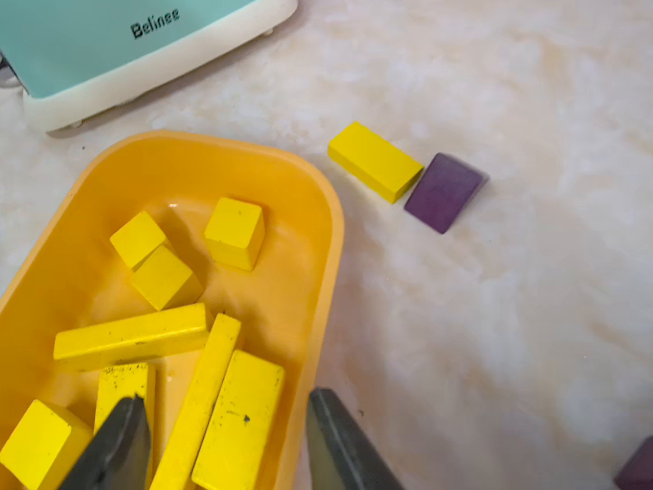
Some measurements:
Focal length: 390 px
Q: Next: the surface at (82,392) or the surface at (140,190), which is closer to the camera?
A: The surface at (82,392).
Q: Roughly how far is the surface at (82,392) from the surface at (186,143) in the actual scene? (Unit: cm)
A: 16 centimetres.
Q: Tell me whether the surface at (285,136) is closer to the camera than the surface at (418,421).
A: No.
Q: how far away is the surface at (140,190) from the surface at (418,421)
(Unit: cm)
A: 21 centimetres.
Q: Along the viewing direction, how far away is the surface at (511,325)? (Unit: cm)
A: 26 centimetres.
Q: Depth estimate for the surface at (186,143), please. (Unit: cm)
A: 23 centimetres.
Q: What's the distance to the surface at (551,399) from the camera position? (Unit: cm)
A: 24 centimetres.
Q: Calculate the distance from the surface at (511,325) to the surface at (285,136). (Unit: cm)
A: 19 centimetres.
